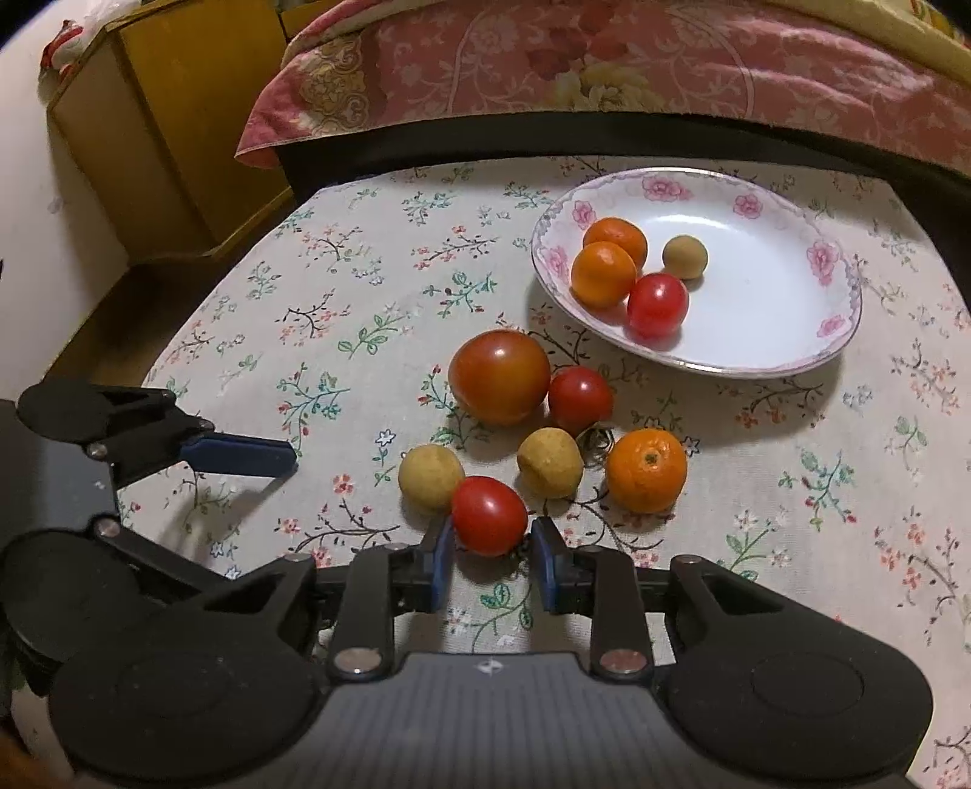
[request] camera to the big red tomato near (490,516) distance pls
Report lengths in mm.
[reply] roughly 139 mm
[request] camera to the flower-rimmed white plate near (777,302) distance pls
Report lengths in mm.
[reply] roughly 209 mm
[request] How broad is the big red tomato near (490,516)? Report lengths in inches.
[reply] roughly 1.0 in
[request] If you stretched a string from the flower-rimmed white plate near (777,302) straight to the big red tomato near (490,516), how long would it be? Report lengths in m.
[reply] roughly 0.199 m
